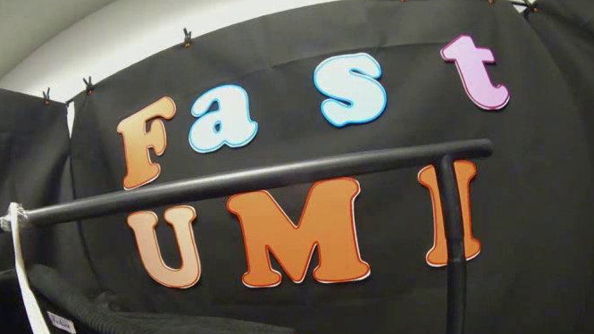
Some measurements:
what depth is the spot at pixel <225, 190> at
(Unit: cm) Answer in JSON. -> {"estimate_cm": 21.7}
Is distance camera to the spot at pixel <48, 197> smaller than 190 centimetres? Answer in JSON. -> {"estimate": true}
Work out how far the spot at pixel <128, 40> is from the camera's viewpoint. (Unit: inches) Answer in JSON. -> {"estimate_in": 45.3}
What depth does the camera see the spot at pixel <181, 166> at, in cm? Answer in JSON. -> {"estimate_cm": 92.3}
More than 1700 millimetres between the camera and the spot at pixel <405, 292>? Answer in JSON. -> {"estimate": false}
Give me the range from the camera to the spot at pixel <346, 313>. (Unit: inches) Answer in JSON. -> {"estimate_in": 28.5}
